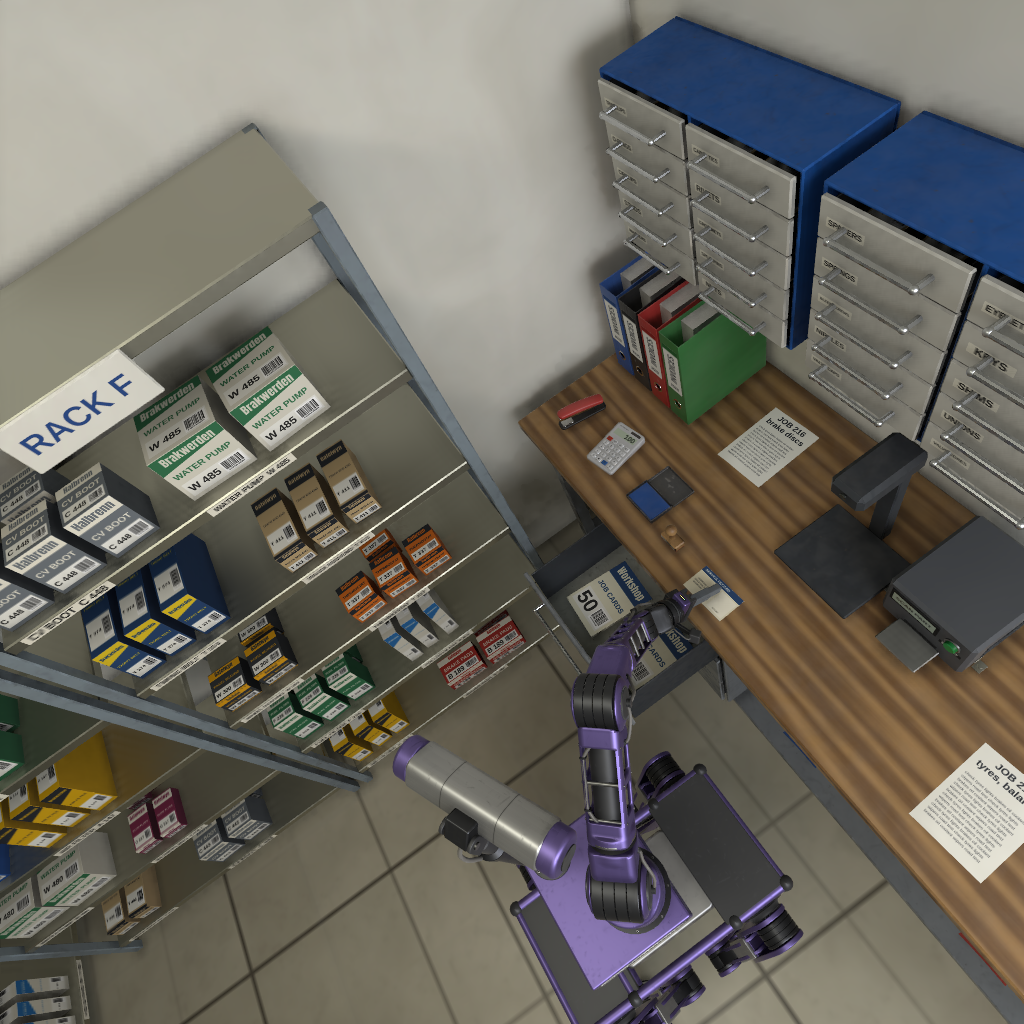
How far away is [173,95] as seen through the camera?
118.8 cm

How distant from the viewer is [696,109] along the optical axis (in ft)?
3.996

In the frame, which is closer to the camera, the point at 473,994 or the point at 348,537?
the point at 348,537

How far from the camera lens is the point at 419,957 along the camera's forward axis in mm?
2225

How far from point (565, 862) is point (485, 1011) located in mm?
1578

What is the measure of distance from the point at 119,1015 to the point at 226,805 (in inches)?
40.96

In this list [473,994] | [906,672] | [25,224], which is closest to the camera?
[25,224]

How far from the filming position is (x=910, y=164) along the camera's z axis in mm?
1004

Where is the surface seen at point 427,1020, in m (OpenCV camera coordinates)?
(-0.266, 1.603, 2.132)

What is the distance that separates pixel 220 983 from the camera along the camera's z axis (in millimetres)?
2371

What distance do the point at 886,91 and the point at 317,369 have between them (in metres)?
1.134

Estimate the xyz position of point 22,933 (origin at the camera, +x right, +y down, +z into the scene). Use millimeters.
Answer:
(-1507, 1298, 2083)

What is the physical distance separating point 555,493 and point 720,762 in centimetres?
111.9

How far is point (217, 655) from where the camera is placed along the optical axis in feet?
6.534

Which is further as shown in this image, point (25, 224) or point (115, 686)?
point (115, 686)

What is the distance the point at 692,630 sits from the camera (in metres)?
1.507

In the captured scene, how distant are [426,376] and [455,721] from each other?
5.299ft

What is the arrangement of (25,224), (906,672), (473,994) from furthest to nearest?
(473,994)
(906,672)
(25,224)

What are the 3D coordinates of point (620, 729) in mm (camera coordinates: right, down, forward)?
(187, 374, 1164)

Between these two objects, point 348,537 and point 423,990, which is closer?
point 348,537

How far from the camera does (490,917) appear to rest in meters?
2.221

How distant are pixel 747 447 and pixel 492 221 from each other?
2.894 ft

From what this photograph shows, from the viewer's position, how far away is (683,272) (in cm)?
156.6
